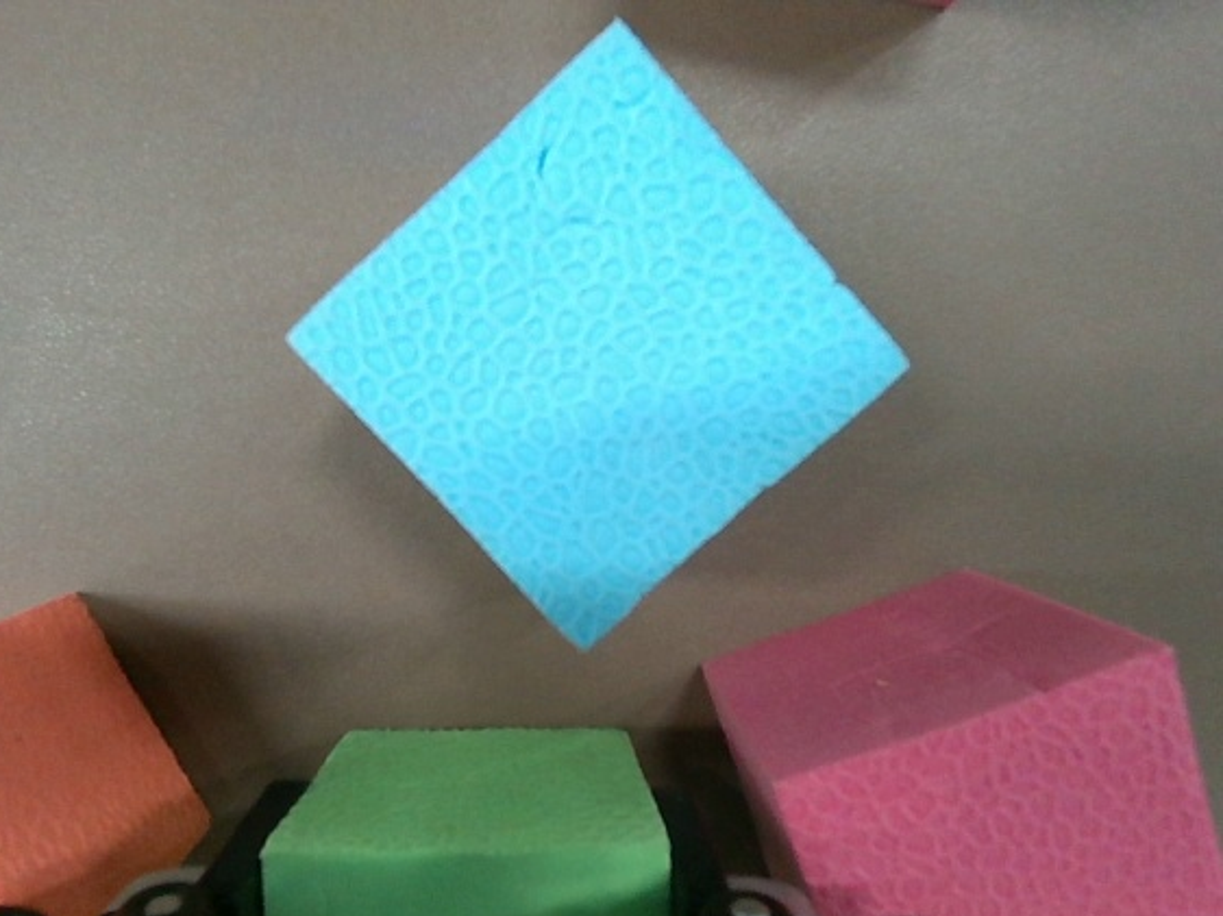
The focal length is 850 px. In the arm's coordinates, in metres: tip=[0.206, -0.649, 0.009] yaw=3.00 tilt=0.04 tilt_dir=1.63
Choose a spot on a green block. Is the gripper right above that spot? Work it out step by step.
Green block: pixel (464, 860)
Spot straight below the gripper: (480, 850)
Offset right in the image ≈ 0.000 m
Offset up in the image ≈ 0.019 m
Image right, in the arm's axes = (cos(yaw), sin(yaw)) = (cos(3.00), sin(3.00)) = (-0.990, 0.141)
Image up, in the arm's axes = (-sin(yaw), cos(yaw)) = (-0.141, -0.990)
Move = offset right · image right + offset up · image up = 0.000 · (-0.990, 0.141) + 0.019 · (-0.141, -0.990) = (-0.003, -0.019) m
Target = tip + move = (0.206, -0.649) + (-0.003, -0.019) = (0.203, -0.668) m
Length of the move = √((-0.003)² + (-0.019)²) = 0.019 m
Lined up (within 0.02 m)? 0.019 < 0.02, so yes
